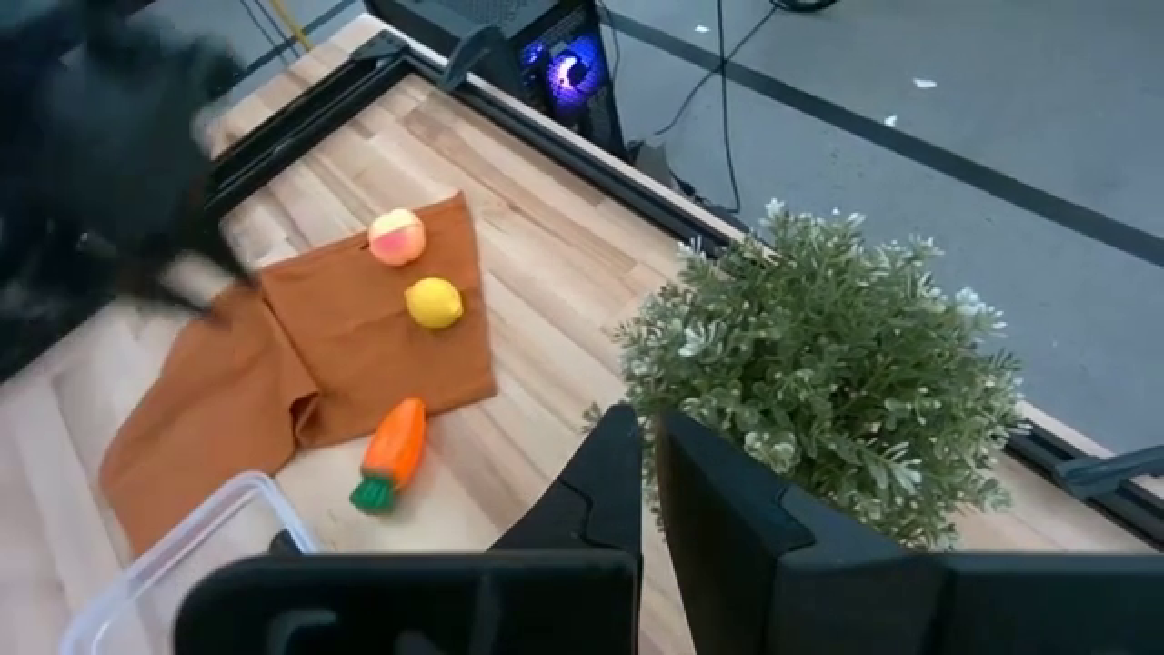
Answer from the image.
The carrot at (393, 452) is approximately 3.8 centimetres in width.
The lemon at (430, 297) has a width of 4.3 centimetres.
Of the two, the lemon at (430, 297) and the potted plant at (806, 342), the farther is the lemon.
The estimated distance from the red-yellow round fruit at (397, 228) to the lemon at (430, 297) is 9.0 centimetres.
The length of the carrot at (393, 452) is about 9.1 centimetres.
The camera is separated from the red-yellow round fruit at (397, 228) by 54.9 centimetres.
